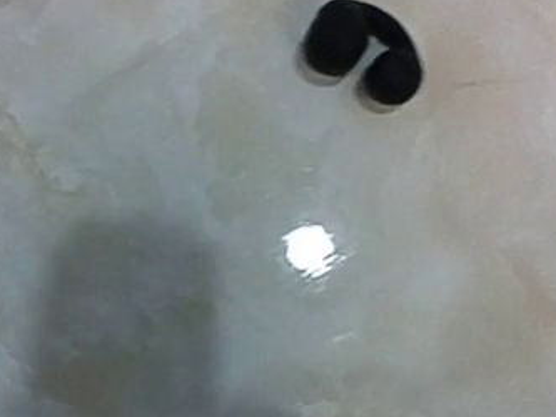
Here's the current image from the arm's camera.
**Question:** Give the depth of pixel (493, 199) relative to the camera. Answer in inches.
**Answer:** about 5.0 in

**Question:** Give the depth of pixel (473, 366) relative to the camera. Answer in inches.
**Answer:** about 4.8 in

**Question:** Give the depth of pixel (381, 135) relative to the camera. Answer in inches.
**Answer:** about 5.0 in

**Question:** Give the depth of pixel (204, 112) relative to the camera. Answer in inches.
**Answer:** about 4.9 in

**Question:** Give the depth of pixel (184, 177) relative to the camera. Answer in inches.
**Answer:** about 4.8 in

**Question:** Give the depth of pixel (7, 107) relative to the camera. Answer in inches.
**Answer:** about 4.7 in

